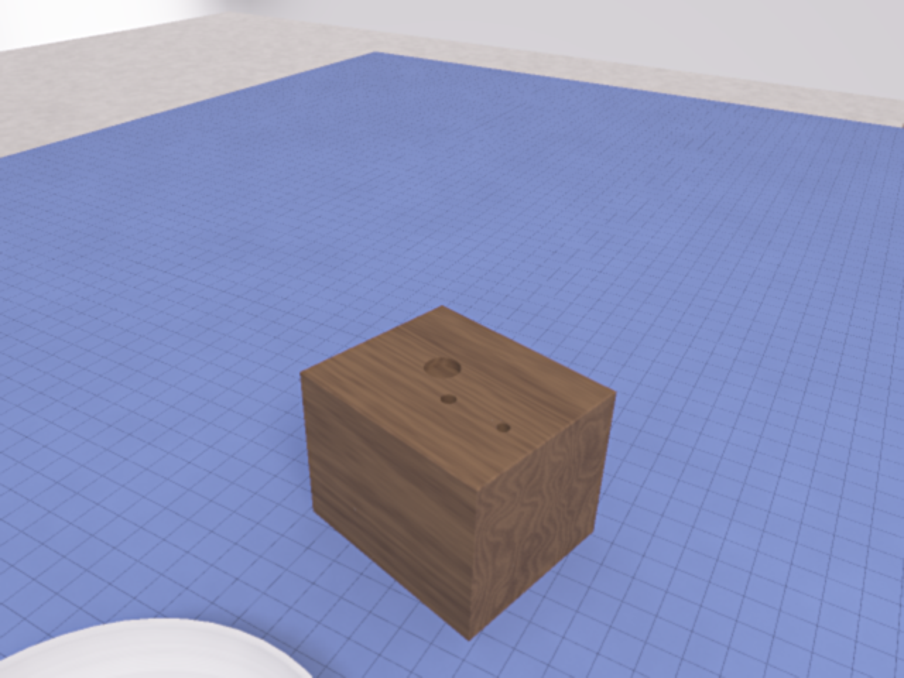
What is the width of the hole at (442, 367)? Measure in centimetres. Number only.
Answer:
1.2
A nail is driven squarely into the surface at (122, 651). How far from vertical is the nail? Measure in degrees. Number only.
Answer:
79
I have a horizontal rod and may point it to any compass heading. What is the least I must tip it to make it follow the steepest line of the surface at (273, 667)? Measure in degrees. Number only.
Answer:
85
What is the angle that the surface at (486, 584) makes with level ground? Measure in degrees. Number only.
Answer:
90
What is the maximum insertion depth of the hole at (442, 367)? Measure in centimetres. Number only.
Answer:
0.3
